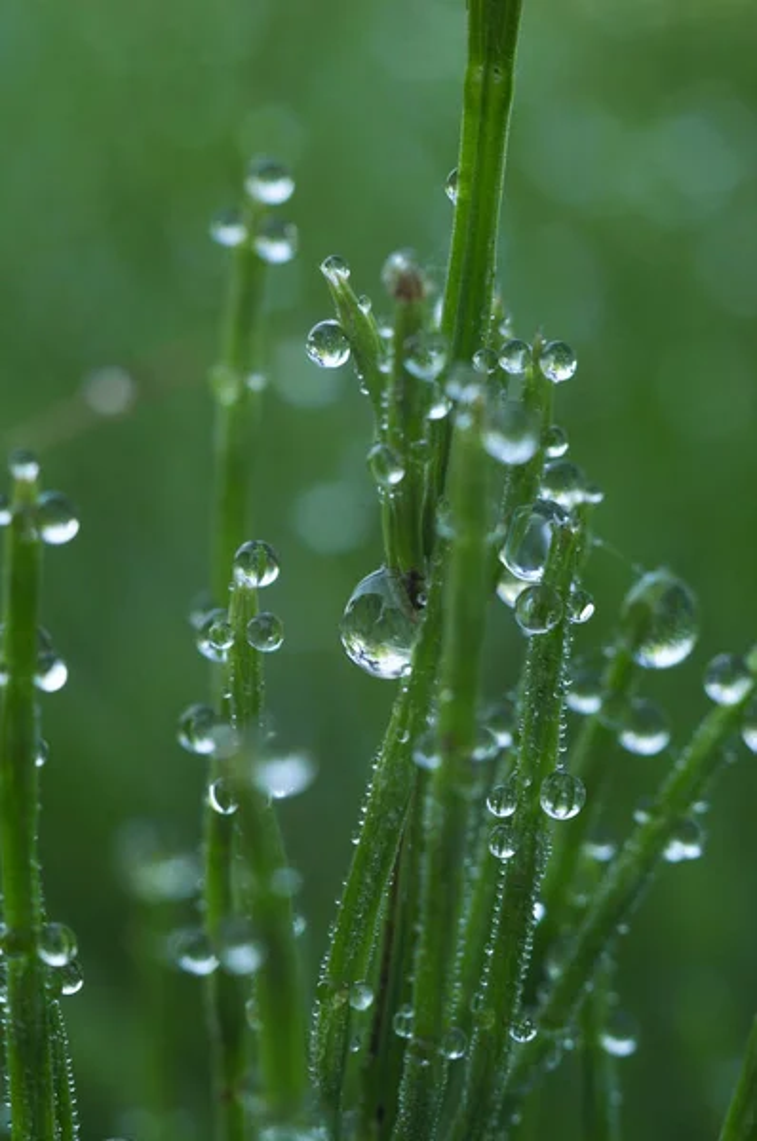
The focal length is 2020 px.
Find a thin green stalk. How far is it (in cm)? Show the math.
Pixel: (373, 858)
Opposite edges: (333, 1132), (442, 556)
Span in the image = sqrt((442 - 333)^2 + (1132 - 556)^2) = 586 px
Actual span: about 1.5 cm
Distance = focal length * actual span / span in the image = 2020 * 1.5 / 586 = 5.2 cm
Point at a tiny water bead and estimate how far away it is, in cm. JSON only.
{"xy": [379, 626], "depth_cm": 5.5}
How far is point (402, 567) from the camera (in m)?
0.054
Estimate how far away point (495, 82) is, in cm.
5.1
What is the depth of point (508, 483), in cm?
5.4
